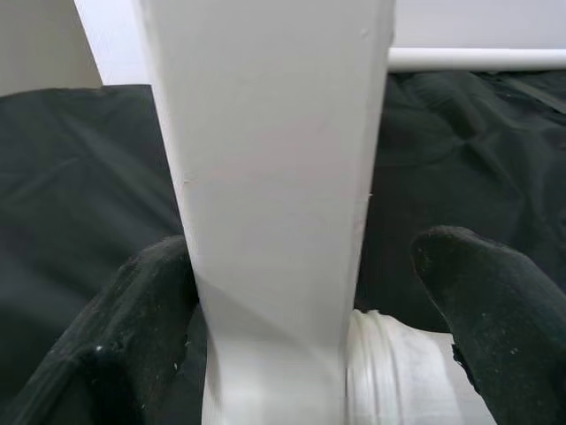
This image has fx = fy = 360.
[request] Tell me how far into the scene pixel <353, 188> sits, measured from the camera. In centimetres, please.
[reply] Roughly 6.3 cm
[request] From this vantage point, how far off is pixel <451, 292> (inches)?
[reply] Roughly 3.2 in
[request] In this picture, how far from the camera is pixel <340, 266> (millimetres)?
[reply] Roughly 72 mm
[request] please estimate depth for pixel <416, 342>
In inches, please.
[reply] Roughly 4.1 in
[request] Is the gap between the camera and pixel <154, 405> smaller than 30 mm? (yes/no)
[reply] No
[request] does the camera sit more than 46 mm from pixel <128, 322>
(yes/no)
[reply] Yes
